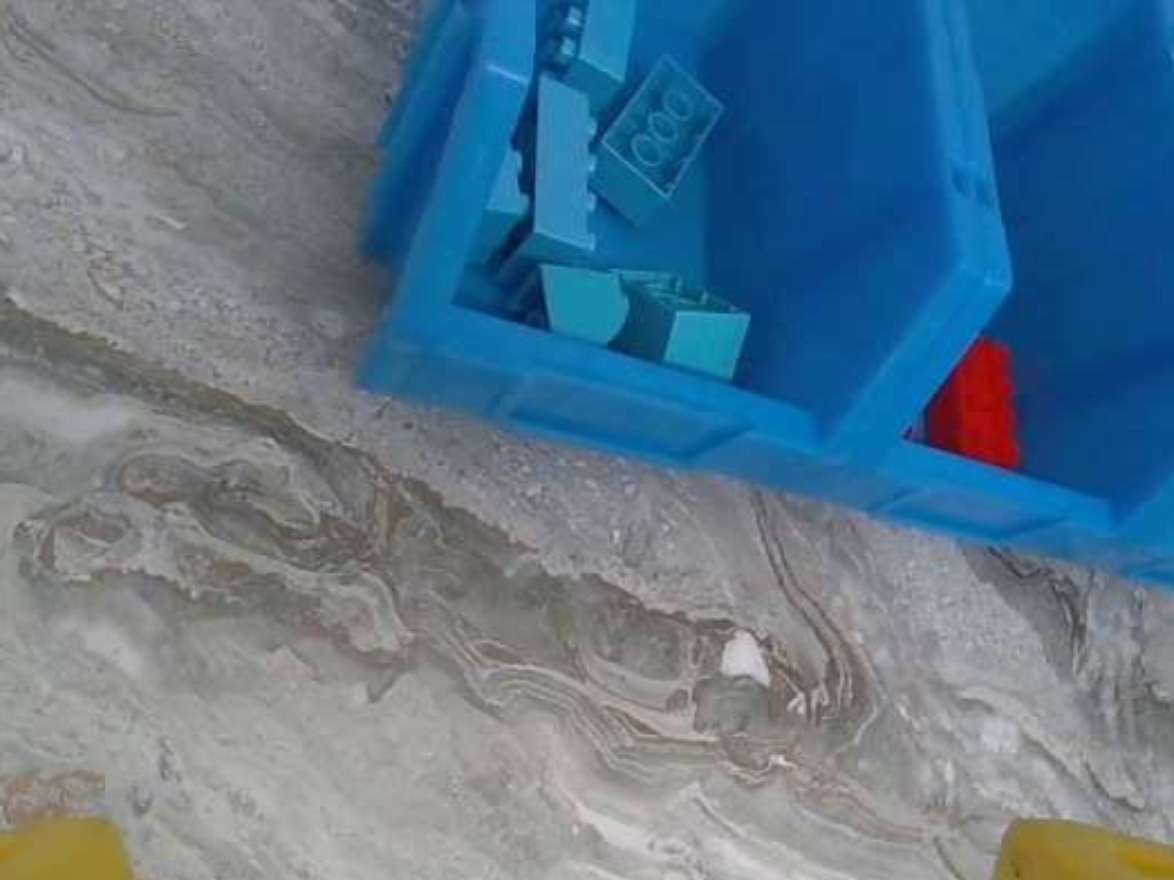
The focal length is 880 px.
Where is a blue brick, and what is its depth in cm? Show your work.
Position in the image: (648, 151)
Edges: (619, 117), (686, 166)
Size in pixels = sqrt((686 - 619)^2 + (166 - 117)^2) = 83 px
Real size: about 3.1 cm
Distance from the camera = focal length * real size / size in pixels = 880 * 3.1 / 83 = 32.9 cm
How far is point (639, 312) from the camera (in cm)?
29.7
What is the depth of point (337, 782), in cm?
23.6
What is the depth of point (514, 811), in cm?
25.6
